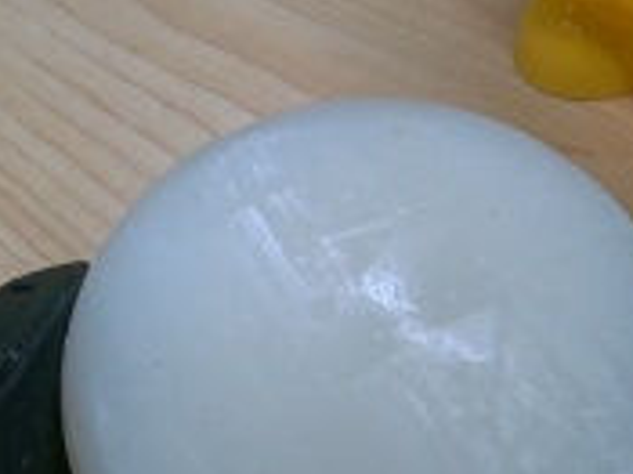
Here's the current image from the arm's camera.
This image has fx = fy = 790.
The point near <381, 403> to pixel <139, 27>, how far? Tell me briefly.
~14.3 cm

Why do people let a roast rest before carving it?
Resting helps the meat hold on to its juices when it is sliced.

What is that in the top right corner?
A smooth, rounded yellow object

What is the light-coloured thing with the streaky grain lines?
It's a wooden surface, such as a tabletop or board.

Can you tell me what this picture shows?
A close-up of a pale, rounded, shiny object on a light wooden surface, with part of a yellow item and a dark piece at the edges.

